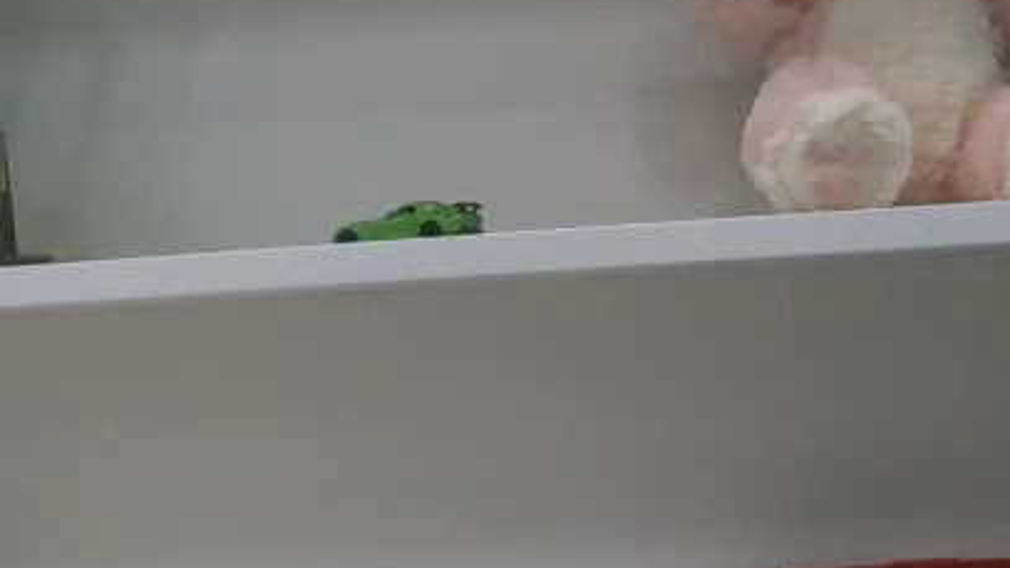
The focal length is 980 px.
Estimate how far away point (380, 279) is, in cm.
43.1
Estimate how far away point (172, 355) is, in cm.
67.8
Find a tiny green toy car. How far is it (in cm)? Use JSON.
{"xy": [430, 219], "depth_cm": 50.2}
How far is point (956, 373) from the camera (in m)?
0.665
